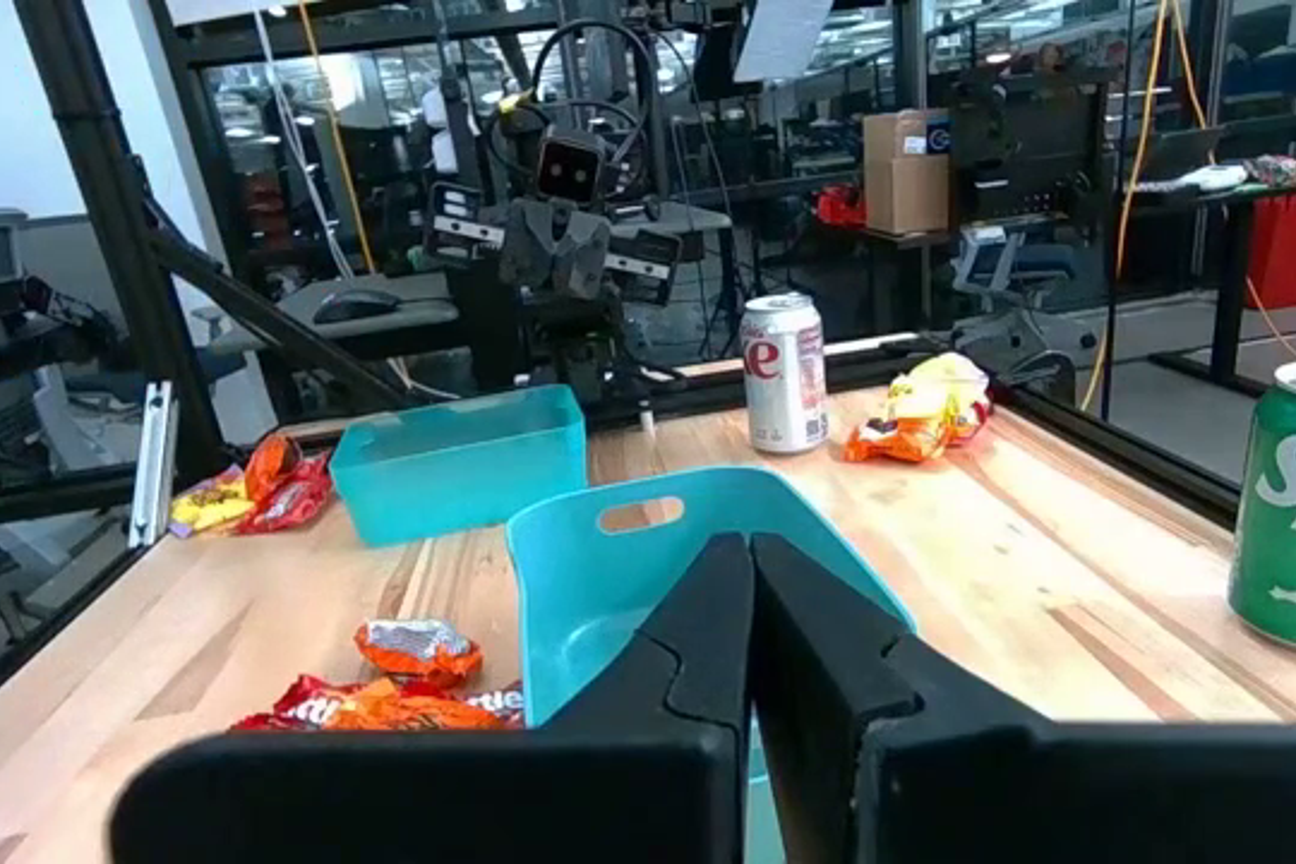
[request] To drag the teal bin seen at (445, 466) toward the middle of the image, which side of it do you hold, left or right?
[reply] Right.
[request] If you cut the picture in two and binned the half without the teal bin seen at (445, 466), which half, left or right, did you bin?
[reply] Right.
